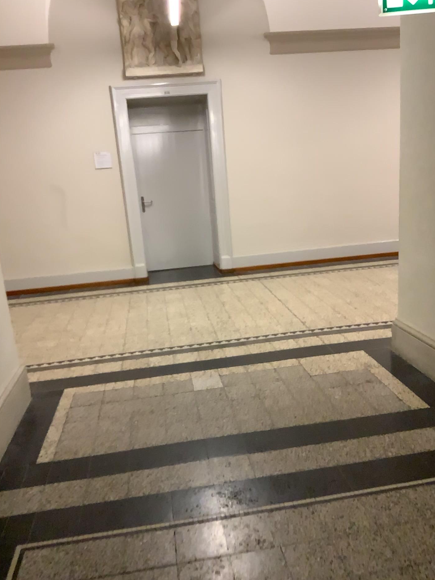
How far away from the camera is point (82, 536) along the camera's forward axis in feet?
6.76

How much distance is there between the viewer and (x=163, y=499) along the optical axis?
7.42 feet

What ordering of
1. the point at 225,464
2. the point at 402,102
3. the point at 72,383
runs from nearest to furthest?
the point at 225,464 < the point at 402,102 < the point at 72,383

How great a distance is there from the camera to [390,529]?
199 cm

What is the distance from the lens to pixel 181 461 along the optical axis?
8.33ft

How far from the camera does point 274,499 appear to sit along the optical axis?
2.21 metres

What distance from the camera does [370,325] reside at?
14.1ft

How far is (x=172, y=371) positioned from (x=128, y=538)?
1.70 metres

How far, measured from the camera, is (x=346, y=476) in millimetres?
2324

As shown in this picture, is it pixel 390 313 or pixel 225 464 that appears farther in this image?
pixel 390 313

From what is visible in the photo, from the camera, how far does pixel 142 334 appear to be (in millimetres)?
4539

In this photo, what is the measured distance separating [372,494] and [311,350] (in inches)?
68.3

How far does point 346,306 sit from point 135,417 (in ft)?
8.69

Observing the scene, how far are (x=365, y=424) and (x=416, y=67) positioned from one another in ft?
7.06

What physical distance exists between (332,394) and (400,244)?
3.83 feet

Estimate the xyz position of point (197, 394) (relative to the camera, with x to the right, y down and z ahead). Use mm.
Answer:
(-128, 691, 3273)

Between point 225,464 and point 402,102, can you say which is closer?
point 225,464

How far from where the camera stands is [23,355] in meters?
4.21

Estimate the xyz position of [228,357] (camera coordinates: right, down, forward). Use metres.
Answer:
(0.08, 0.53, 3.87)

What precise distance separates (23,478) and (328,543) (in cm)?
150

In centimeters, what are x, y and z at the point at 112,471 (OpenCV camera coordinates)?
(-53, 91, 250)

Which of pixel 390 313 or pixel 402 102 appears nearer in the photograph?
pixel 402 102

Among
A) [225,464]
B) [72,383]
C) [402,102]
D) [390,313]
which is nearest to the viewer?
[225,464]
